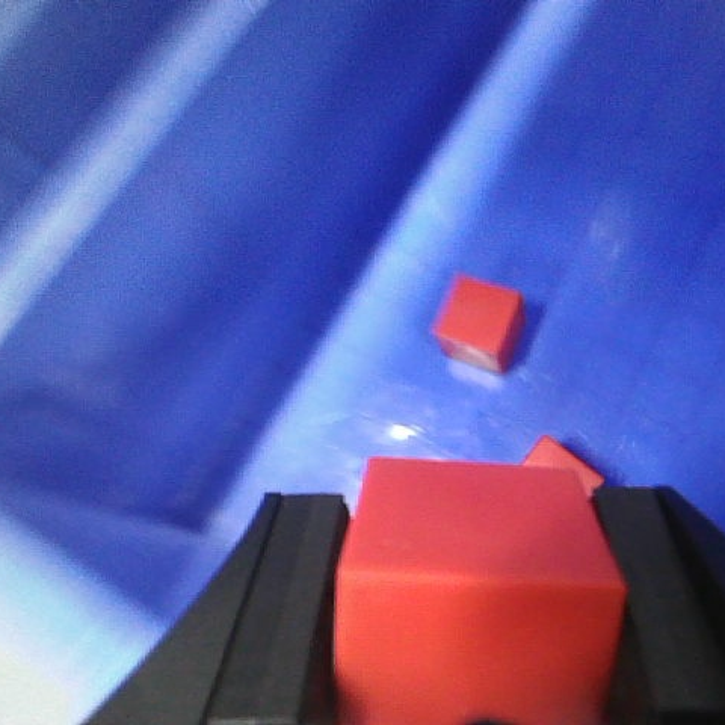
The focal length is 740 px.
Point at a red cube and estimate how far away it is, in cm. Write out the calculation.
Location: (476, 328)
Edge pixels: (441, 310), (519, 336)
Size in pixels = √((519 − 441)² + (336 − 310)²) = 82 px
Actual size ≈ 4.2 cm
Depth = focal length × actual size / size in pixels = 740 × 4.2 / 82 = 37.9 cm
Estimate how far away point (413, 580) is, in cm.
8.6
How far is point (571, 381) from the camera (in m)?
0.39
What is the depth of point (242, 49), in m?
0.29
